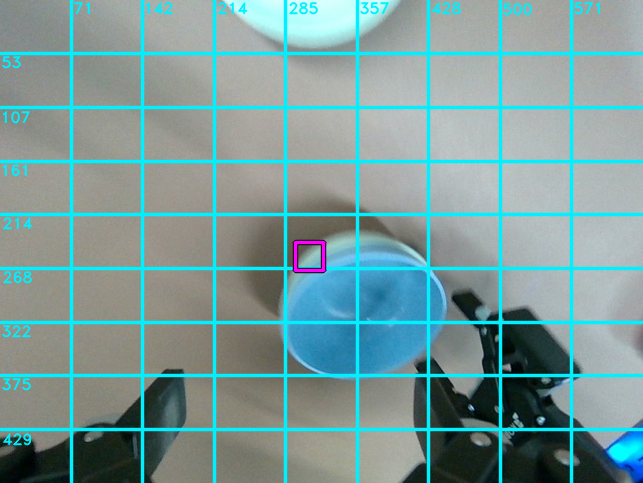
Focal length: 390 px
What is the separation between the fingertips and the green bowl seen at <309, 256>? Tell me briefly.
Around 0.173 meters, I'd say.
